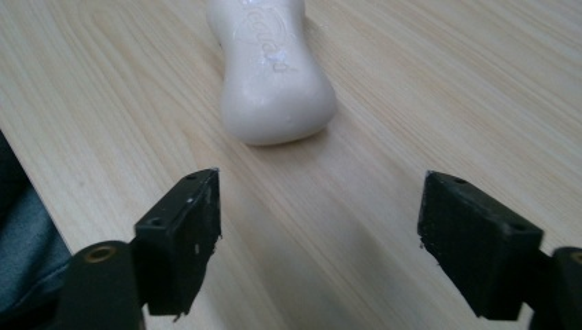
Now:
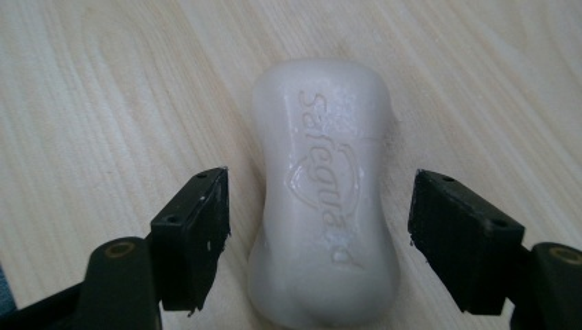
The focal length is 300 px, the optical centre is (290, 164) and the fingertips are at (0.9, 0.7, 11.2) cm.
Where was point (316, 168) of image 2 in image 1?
[253, 23]
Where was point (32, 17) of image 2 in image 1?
[40, 9]
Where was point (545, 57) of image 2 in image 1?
out of view
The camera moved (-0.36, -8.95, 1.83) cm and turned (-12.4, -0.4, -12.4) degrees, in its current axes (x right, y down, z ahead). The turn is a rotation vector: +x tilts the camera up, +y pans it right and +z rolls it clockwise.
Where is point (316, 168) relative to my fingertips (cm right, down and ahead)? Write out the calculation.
Match in image 1: (253, 23)
Lens distortion: small
With the camera's turn undone = (253, 23) rotated by (12.4, 0.4, 12.4) degrees = (293, -72)
Parallax in y = -72 - 168 = -240 px
Pixels from centre = -72 - 164 = -236 px
Depth = (focal length × move down - pixels from centre × move ahead) / parallax = (300 × (-8.95) - (-236) × 1.83) / (-240) = (-2685 - (-431.88)) / (-240) = -2253.12 / (-240) = 9.4 cm
Right of the camera = (x - centre x) × depth / focal length = (316 - 290) × 9.4 / 300 = 0.8 cm
Down from the camera = (y - centre y) × depth / focal length = (168 - 164) × 9.4 / 300 = 0.1 cm
Offset = (right, down, depth) - fingertips = (0.8, 0.1, 9.4) - (0.9, 0.7, 11.2) = (-0.1, -0.6, -1.8) cm
If I closed now, would that point be between the fingertips? maybe
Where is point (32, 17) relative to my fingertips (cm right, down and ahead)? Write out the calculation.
Match in image 1: (40, 9)
Lens distortion: small
With the camera's turn undone = (40, 9) rotated by (12.4, 0.4, 12.4) degrees = (53, -147)
Parallax in y = -147 - 17 = -164 px
Pixels from centre = -147 - 164 = -311 px
Depth = (focal length × move down - pixels from centre × move ahead) / parallax = (300 × (-8.95) - (-311) × 1.83) / (-164) = (-2685 - (-569.13)) / (-164) = -2115.87 / (-164) = 12.9 cm
Right of the camera = (x - centre x) × depth / focal length = (32 - 290) × 12.9 / 300 = -11.1 cm
Down from the camera = (y - centre y) × depth / focal length = (17 - 164) × 12.9 / 300 = -6.3 cm
Offset = (right, down, depth) - fingertips = (-11.1, -6.3, 12.9) - (0.9, 0.7, 11.2) = (-12.0, -7.0, 1.7) cm
If I closed now, would that point be between the fingertips? no
